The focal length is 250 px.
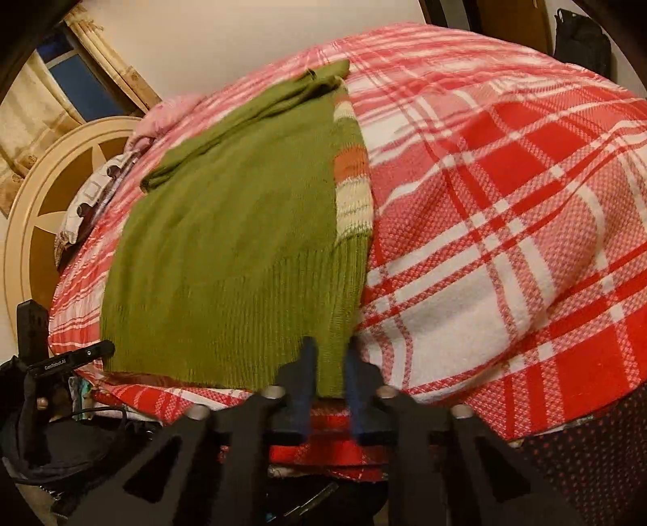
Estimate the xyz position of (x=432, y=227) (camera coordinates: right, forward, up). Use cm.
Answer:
(5.1, 11.0, 2.5)

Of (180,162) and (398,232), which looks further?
(180,162)

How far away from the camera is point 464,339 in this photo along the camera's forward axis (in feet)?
0.28

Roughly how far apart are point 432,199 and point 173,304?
20.7 centimetres

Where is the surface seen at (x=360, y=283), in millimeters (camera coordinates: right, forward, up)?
(15, 113, -2)

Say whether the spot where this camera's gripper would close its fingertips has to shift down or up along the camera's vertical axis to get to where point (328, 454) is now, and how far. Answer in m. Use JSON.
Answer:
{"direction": "down", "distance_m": 0.048}

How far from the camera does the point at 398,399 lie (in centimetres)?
7.3

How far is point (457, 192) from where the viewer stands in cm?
11.0

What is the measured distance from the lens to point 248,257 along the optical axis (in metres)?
0.16

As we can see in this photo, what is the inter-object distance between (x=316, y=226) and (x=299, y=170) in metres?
0.06

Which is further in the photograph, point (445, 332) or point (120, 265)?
point (120, 265)

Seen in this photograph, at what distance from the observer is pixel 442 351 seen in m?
0.09

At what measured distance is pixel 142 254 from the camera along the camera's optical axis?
240mm

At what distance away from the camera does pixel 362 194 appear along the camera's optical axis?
0.13 m

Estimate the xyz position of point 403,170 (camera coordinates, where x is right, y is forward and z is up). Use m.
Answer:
(0.045, 0.130, 0.062)

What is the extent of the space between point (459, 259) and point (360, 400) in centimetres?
7.1

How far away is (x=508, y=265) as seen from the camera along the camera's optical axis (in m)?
0.09

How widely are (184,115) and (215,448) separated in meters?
1.56

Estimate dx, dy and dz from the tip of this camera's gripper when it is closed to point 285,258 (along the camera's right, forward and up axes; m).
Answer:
(-0.025, 0.014, 0.048)

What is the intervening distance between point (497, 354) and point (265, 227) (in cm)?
15.4

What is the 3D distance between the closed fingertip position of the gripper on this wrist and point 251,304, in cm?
5.3

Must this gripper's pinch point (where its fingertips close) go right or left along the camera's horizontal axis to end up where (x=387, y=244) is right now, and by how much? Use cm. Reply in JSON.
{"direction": "right", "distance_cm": 2.8}

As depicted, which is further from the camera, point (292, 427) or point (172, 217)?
point (172, 217)

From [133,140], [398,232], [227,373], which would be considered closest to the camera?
[398,232]

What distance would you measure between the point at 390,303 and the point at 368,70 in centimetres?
40.1

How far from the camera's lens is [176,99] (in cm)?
107.6

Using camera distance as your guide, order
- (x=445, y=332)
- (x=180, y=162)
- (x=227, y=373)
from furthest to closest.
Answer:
(x=180, y=162) > (x=227, y=373) > (x=445, y=332)
